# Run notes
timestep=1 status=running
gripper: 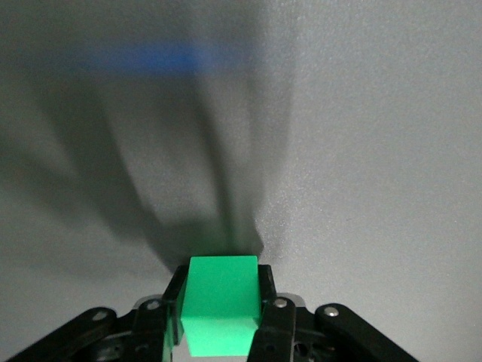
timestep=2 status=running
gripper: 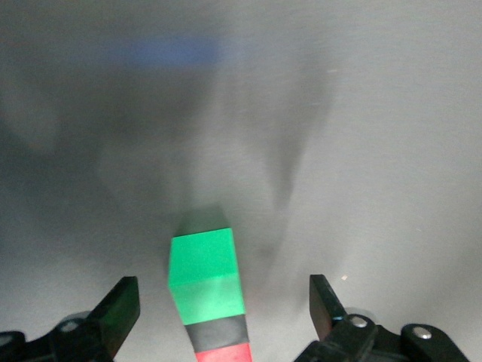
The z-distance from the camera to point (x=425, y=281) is 24 cm.
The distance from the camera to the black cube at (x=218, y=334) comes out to 17 cm.
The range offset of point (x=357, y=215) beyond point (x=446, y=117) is 3 cm.
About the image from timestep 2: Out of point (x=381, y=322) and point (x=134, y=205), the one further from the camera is point (x=381, y=322).
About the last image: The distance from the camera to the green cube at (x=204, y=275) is 15 cm.
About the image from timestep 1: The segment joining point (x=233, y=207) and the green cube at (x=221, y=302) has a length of 4 cm.
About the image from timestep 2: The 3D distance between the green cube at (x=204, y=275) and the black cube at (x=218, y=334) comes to 5 cm.
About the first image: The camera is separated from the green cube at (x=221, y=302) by 13 cm.
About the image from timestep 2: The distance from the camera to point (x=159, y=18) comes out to 11 cm.
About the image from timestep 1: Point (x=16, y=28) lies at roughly 9 cm from the camera.
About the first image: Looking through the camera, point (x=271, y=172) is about 13 cm away.
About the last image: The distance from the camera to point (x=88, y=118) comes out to 13 cm.
